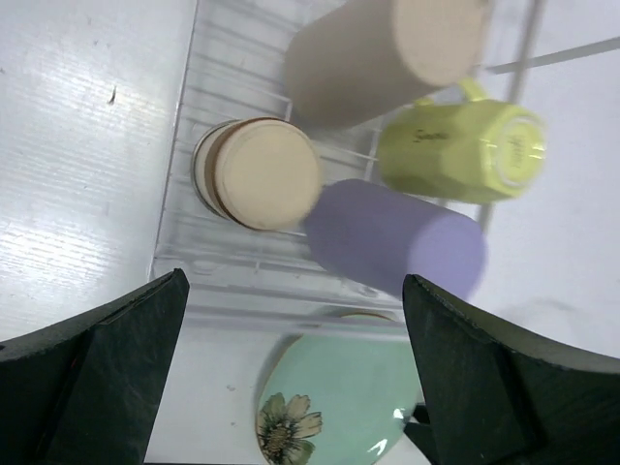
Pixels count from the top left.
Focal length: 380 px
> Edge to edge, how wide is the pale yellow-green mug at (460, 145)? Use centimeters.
8.7 cm
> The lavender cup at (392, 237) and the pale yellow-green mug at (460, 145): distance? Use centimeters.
8.5 cm
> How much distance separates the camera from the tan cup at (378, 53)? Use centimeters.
20.1 cm
